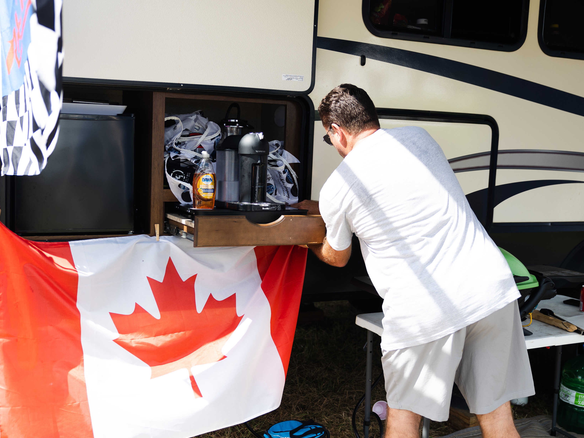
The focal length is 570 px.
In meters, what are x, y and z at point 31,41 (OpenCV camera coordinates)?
(-0.70, -0.48, 1.52)

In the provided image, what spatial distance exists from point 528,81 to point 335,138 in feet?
5.01

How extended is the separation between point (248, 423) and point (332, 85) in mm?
1791

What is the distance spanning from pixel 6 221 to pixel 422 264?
65.4 inches

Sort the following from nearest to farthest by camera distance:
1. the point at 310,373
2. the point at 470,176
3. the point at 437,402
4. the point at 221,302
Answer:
the point at 437,402, the point at 221,302, the point at 470,176, the point at 310,373

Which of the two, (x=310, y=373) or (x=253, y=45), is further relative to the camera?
(x=310, y=373)

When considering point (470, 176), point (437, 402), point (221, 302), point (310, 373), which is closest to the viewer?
point (437, 402)

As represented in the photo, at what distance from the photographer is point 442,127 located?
9.98 ft

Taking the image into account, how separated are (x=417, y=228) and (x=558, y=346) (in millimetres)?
1439

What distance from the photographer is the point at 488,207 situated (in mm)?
3192

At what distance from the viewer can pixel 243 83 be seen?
250 centimetres

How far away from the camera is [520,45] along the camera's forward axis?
127 inches

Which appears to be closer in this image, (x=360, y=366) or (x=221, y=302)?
(x=221, y=302)

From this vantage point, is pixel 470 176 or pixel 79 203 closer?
pixel 79 203

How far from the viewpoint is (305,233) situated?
2404 millimetres

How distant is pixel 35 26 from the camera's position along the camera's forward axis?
4.87 ft

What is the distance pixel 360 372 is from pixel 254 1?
253 cm

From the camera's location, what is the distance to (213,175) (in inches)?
93.1

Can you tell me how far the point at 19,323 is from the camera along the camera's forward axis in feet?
7.01

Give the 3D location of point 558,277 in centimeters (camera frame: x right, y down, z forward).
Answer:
(130, 29, 288)

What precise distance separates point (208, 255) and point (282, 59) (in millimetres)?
930

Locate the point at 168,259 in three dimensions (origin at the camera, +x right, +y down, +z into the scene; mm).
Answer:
(-533, 172, 2443)

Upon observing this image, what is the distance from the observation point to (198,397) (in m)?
2.38
